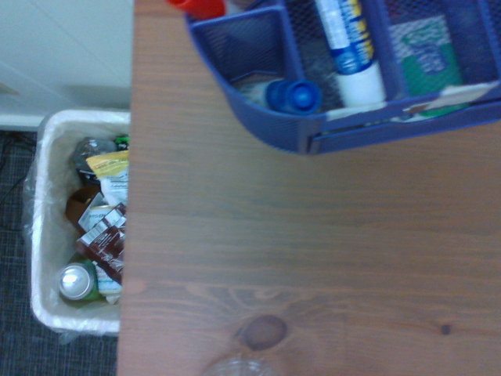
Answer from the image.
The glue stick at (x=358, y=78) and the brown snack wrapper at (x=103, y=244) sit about 58.5 cm from each other.
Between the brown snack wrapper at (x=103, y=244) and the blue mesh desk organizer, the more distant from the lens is the brown snack wrapper.
